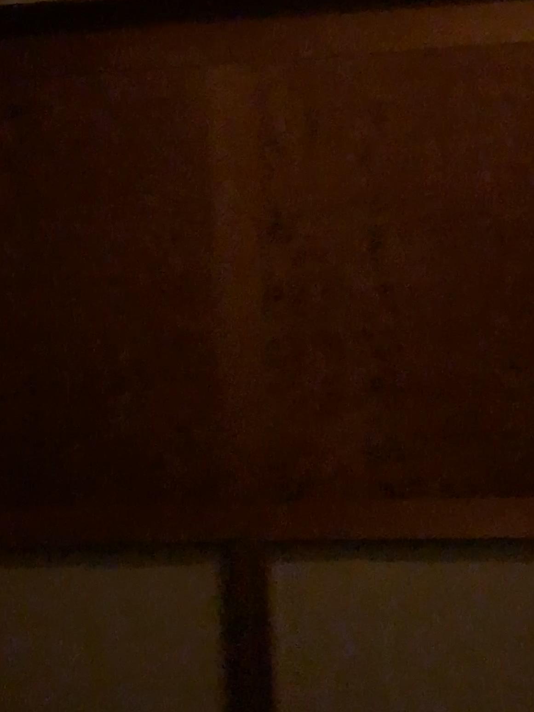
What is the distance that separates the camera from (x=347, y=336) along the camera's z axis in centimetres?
183

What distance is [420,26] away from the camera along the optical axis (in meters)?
1.79

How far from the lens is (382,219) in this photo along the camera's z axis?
5.96ft

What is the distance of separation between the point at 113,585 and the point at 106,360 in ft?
1.91

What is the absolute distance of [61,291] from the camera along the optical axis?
1859 mm

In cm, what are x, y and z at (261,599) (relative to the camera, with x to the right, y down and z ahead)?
(-1, 62, 189)

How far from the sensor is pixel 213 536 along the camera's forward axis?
1.88 m

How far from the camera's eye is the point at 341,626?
6.20ft

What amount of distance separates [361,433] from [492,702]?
2.47 feet

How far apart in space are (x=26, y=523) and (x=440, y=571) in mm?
1059

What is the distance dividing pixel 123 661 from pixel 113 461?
0.52 m

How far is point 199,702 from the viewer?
1910 millimetres

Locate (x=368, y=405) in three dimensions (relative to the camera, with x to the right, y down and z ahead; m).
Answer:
(0.25, 0.12, 1.84)

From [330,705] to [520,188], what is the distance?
1.38 metres

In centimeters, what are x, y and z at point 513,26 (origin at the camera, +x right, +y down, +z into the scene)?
(60, -81, 177)

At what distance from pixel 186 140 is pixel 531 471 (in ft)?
3.91

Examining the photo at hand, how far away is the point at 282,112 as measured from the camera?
5.96 ft

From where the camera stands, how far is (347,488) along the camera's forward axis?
185 centimetres
